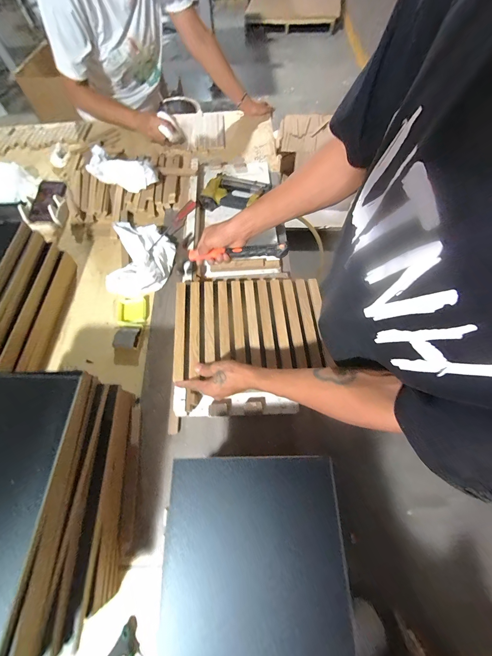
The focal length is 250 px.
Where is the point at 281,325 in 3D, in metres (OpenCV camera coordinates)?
(0.079, -0.006, 0.555)

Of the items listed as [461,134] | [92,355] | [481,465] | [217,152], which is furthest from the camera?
[217,152]

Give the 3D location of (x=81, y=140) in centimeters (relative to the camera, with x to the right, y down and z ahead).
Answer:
(-63.2, -72.1, 94.3)

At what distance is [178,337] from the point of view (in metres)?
0.523

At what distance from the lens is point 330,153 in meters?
0.389

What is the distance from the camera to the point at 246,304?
22.51 inches

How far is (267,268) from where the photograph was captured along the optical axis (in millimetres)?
643

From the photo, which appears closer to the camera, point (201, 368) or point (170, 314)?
point (201, 368)

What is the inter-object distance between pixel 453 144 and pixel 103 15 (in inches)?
42.98

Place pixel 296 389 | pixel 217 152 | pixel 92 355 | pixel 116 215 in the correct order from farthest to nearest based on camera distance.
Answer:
pixel 217 152 → pixel 116 215 → pixel 92 355 → pixel 296 389

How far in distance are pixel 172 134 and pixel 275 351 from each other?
0.838 meters

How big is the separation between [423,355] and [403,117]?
198mm

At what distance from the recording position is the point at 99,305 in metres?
0.648

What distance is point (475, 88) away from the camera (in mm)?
154

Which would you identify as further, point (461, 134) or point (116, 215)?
point (116, 215)

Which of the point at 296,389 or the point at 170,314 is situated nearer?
the point at 296,389

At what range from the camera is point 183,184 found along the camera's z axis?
2.613 feet

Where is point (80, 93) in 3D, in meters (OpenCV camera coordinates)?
(-0.531, -0.754, 0.790)

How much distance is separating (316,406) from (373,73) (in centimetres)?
40.7

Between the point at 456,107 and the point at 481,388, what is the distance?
0.635 feet

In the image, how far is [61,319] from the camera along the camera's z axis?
62.8 cm

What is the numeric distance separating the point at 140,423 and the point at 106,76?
113.0 cm

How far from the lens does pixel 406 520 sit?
1.047m
